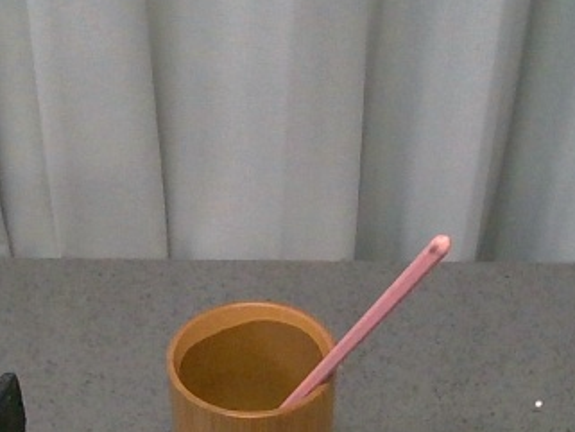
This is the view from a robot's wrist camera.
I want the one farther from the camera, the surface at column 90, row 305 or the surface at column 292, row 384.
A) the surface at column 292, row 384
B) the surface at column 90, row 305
B
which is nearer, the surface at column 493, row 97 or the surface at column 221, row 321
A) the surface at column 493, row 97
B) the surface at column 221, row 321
B
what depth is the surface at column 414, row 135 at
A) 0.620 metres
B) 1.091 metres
A
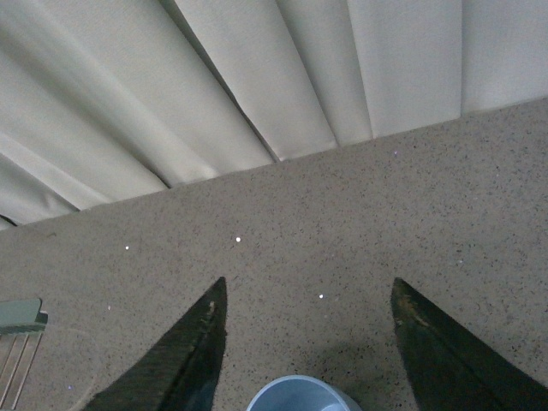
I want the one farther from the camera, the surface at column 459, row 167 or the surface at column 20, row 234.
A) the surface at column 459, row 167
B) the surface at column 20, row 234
B
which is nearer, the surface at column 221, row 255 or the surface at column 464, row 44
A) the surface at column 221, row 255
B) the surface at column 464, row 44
B
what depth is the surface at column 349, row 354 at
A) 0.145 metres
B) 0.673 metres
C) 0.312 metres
C
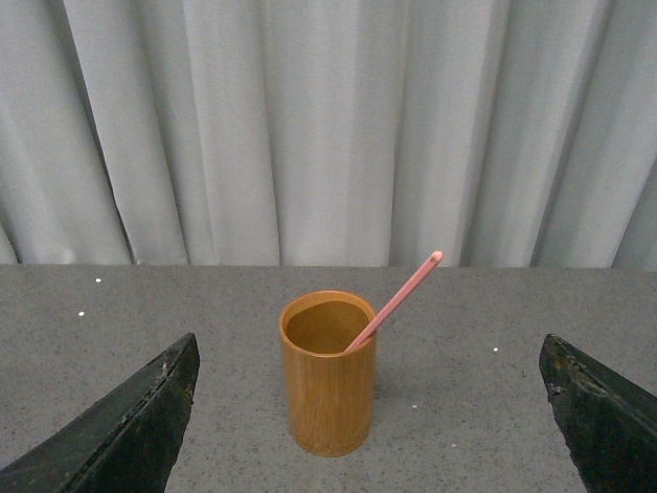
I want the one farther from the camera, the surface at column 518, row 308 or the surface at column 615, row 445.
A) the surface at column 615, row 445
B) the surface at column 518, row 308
B
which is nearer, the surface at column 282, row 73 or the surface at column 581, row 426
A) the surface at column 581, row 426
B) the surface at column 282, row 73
A
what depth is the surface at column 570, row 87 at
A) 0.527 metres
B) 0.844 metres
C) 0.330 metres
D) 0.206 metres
A
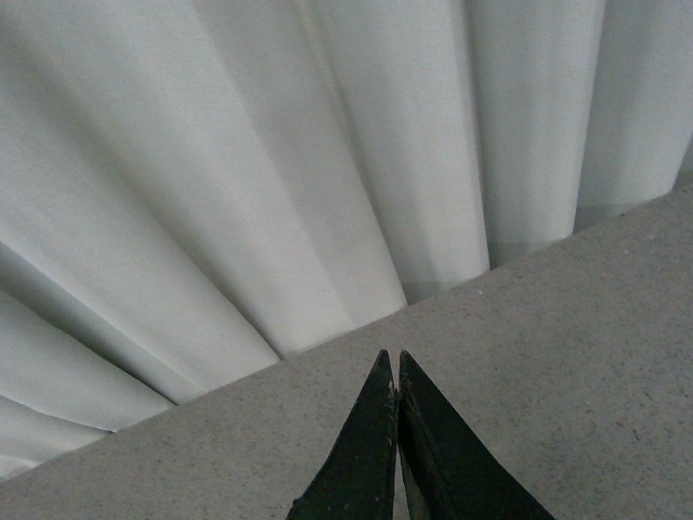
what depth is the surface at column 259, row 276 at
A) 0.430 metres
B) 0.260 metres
A
